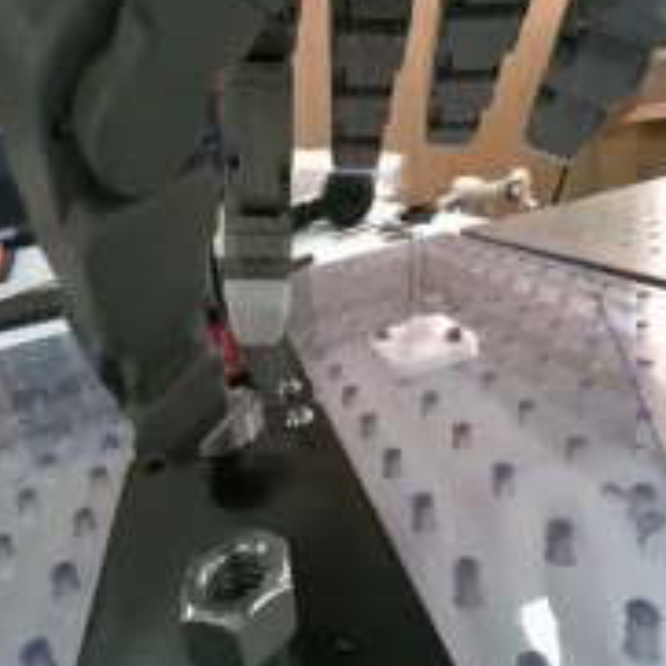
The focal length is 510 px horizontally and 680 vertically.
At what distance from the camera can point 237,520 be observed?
0.134 meters

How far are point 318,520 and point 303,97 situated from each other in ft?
7.956

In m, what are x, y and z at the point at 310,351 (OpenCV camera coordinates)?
(-0.011, 0.007, 0.258)

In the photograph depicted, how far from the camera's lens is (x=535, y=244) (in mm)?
366

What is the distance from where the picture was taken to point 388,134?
2.564 m

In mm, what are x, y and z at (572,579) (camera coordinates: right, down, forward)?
(52, 40, 108)

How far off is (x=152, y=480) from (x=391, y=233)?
0.771 metres

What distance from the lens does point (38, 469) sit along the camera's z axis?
0.661ft

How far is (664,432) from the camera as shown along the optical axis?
0.144m

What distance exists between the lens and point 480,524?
0.128 metres

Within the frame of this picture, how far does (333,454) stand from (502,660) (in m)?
0.070

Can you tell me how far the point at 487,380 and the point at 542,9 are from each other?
309.9 cm

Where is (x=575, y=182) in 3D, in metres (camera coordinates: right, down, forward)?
(1.467, -0.688, 2.986)

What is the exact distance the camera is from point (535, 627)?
3.92 inches

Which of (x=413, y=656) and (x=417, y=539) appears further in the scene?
(x=417, y=539)

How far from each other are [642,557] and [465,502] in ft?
0.139

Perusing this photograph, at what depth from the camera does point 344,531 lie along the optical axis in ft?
0.404

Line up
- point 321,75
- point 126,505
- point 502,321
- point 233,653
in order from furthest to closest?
point 321,75 > point 502,321 > point 126,505 > point 233,653

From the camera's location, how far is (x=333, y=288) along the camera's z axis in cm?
36.1

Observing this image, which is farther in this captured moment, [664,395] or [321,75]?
[321,75]

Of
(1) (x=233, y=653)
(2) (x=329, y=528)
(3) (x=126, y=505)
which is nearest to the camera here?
(1) (x=233, y=653)

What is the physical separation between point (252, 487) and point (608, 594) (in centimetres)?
9.2

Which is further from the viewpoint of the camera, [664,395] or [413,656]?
[664,395]
